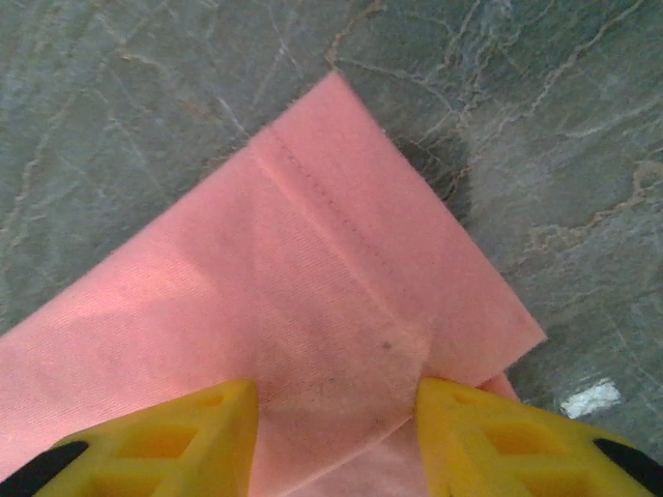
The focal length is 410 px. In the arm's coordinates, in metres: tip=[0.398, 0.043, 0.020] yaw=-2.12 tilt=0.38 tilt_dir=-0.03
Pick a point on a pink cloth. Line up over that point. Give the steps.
Pink cloth: at (312, 273)
Spot straight below the gripper: (337, 397)
Gap right in the image ≈ -0.004 m
Gap up in the image ≈ 0.030 m
Image right, in the arm's axes = (cos(yaw), sin(yaw)) = (cos(-2.12), sin(-2.12)) = (-0.522, -0.853)
Image up, in the arm's axes = (-sin(yaw), cos(yaw)) = (0.853, -0.522)
Move = gap right * image right + gap up * image up = -0.004 * (-0.522, -0.853) + 0.030 * (0.853, -0.522) = (0.028, -0.012) m
Goal = tip + move = (0.398, 0.043) + (0.028, -0.012) = (0.426, 0.031) m
Distance to move = sqrt(0.028^2 + (-0.012)^2) = 0.030 m
Lined up before moving (within 0.02 m)? 0.030 >= 0.02, so no
